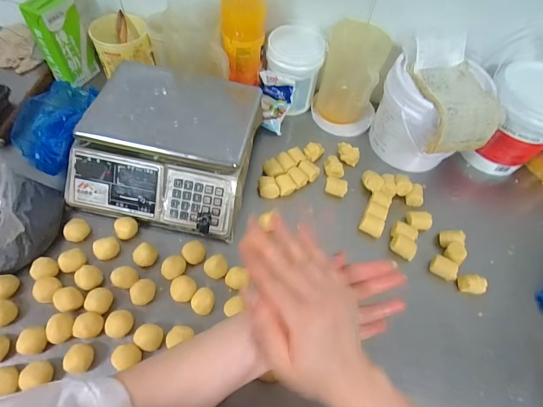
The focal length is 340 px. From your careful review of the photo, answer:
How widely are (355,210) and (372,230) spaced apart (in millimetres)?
58

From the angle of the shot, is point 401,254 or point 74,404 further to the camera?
point 401,254

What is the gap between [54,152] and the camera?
25.79 inches

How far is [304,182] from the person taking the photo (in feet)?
2.434

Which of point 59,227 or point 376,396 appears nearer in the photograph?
point 376,396

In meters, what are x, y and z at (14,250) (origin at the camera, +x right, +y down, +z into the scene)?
(-0.439, 0.081, 0.576)

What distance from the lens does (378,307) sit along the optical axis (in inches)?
13.75

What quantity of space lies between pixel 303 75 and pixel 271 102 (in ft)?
0.317

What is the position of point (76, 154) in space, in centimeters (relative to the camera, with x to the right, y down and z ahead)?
(-36.8, -9.3, 63.6)

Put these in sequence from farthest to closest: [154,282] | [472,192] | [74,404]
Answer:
[472,192] → [154,282] → [74,404]

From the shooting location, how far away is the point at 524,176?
83.7cm

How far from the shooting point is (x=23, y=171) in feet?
2.334

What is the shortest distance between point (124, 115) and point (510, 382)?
0.849 metres

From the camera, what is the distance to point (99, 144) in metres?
0.638

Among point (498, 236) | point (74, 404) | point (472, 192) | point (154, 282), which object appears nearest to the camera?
point (74, 404)

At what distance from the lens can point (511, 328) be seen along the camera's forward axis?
2.046 feet

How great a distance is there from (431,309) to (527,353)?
6.47 inches

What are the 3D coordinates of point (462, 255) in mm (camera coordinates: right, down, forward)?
(375, 103, 661)

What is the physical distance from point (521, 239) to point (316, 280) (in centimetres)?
65.6

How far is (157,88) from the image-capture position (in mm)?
706

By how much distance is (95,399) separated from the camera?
27.4 cm

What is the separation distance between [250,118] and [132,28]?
436 millimetres

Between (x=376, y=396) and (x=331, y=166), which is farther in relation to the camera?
(x=331, y=166)
